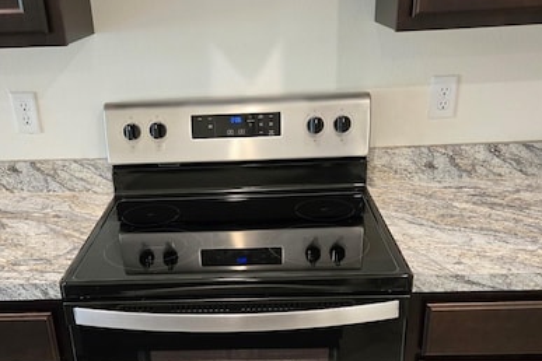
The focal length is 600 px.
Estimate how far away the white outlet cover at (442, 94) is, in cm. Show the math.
Opposite edges: (444, 75), (444, 118)
True size ~ 11.8 cm
Size in the image = 118 - 75 = 43 px
Distance from the camera = focal length * true size / size in the image = 600 * 11.8 / 43 = 164.7 cm
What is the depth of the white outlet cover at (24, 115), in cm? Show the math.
Opposite edges: (22, 91), (29, 134)
True size ~ 12.3 cm
Size in the image = sqrt((29 - 22)**2 + (134 - 91)**2) = 44 px
Distance from the camera = focal length * true size / size in the image = 600 * 12.3 / 44 = 167.7 cm
